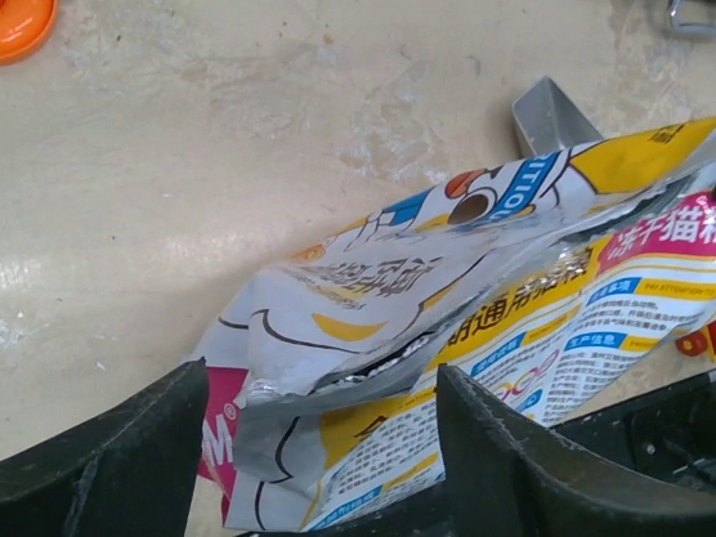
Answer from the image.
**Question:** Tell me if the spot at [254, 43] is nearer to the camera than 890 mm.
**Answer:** Yes.

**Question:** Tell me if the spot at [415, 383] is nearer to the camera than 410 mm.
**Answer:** Yes.

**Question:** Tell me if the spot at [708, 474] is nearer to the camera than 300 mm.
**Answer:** No.

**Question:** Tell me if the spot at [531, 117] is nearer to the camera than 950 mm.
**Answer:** Yes.

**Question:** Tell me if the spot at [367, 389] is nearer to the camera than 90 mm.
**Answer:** No.

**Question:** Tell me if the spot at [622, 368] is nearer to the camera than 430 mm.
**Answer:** Yes.

